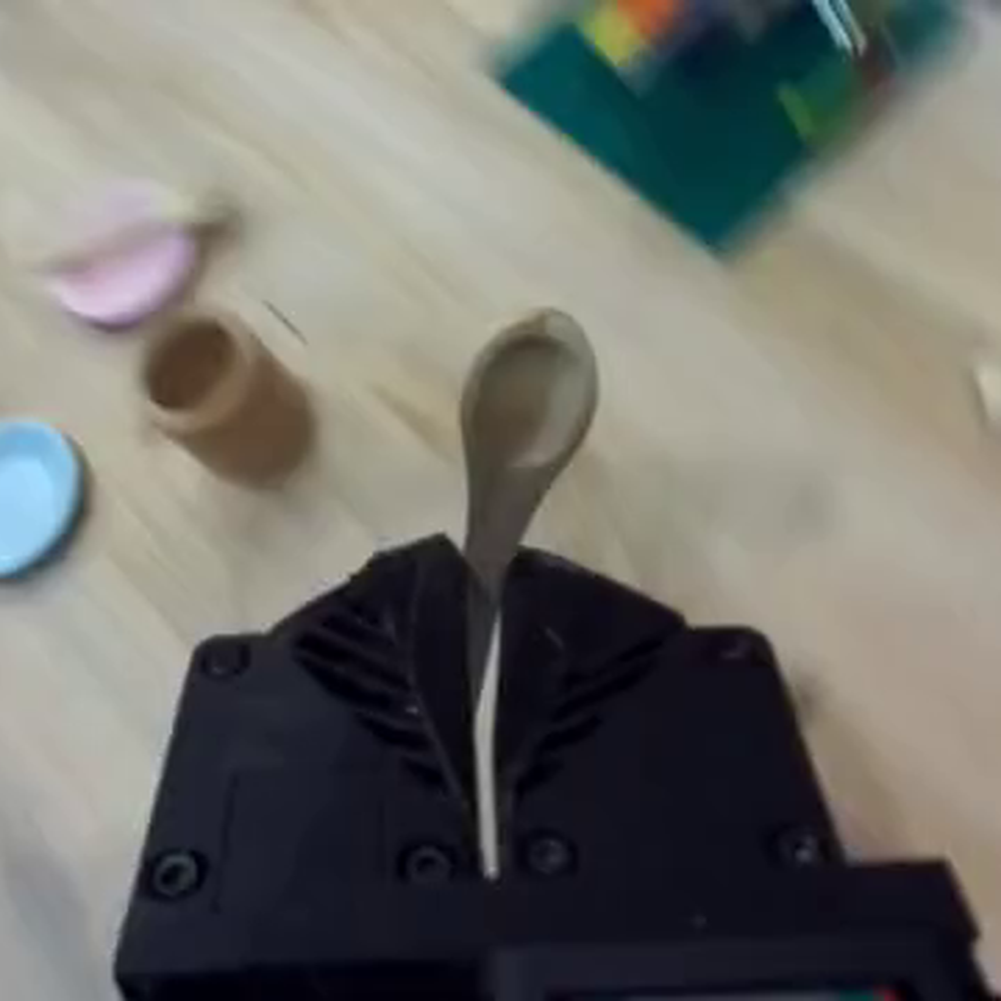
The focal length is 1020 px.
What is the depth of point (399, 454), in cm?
45.1
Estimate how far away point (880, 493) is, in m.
0.40
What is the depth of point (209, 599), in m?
0.45
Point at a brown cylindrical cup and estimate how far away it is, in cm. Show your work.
Location: (229, 407)
Endpoints: (159, 333), (293, 467)
Size in pixels = √((293 − 159)² + (467 − 333)²) = 190 px
Real size ≈ 8.2 cm
Distance = focal length × real size ÷ size in pixels = 1020 × 8.2 ÷ 190 = 44.0 cm
